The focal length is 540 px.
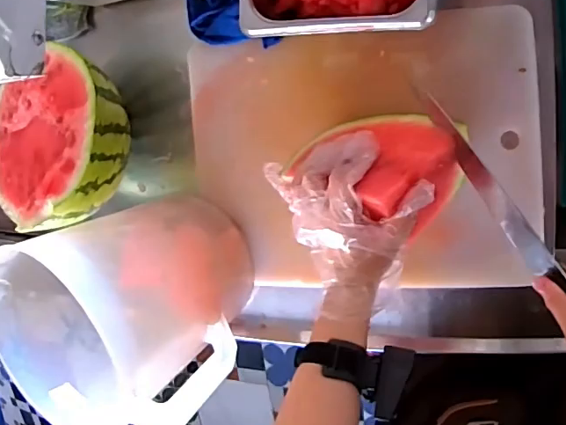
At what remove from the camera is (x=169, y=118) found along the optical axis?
65.1 cm

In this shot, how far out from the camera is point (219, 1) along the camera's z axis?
1.833ft

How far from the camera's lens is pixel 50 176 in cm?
53.3

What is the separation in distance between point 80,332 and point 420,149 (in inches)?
15.65

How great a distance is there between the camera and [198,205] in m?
0.613

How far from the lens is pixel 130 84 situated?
0.687 m

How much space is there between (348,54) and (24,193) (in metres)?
0.405

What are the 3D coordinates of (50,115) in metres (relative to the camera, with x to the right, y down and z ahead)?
(-0.261, -0.097, 0.550)

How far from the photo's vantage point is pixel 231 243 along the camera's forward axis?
60.3 cm

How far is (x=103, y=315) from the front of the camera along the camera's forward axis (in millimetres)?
397

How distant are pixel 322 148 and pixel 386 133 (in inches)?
2.35

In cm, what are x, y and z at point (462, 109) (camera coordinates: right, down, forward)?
(17.4, -10.0, 50.0)

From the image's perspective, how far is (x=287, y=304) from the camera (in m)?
0.644

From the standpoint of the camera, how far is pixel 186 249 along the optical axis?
55.4cm

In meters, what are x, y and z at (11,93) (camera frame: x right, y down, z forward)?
(-0.340, -0.130, 0.590)
